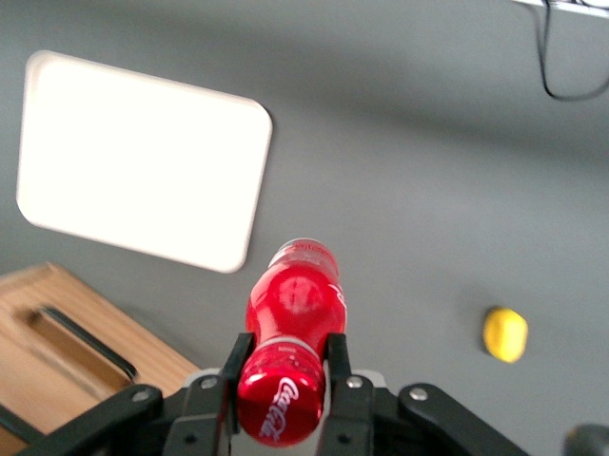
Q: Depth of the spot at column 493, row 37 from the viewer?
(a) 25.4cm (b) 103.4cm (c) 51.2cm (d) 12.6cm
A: (c)
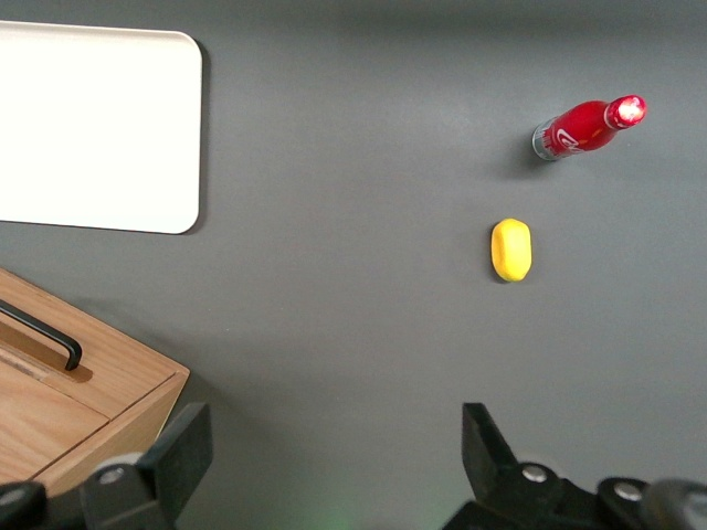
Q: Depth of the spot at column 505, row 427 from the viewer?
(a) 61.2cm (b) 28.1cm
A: (a)
